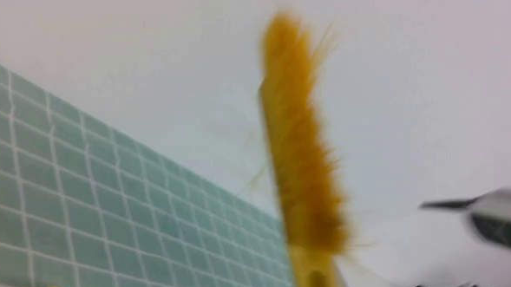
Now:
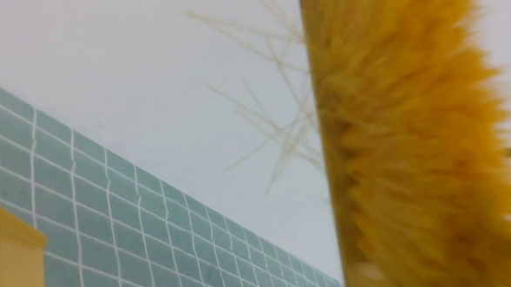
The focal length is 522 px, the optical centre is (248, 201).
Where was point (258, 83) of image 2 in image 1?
[209, 21]
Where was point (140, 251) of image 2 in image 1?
[90, 200]
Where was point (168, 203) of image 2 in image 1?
[120, 150]
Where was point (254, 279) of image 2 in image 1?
[212, 228]
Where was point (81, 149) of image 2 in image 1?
[20, 92]
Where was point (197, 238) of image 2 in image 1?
[151, 186]
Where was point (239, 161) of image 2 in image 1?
[192, 106]
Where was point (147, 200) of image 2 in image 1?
[95, 147]
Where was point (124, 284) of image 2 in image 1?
[73, 233]
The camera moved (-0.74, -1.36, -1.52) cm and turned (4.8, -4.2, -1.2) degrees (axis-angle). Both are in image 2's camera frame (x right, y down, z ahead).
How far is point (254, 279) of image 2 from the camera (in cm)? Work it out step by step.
Same point in image 1: (212, 228)
Lens distortion: small
Without the rotation = (212, 228) rotated by (-4.8, 4.2, 1.2) degrees = (249, 272)
Disparity in y = 272 - 279 = -7 px, too small to triangulate
Depth ≈ 81.7 cm
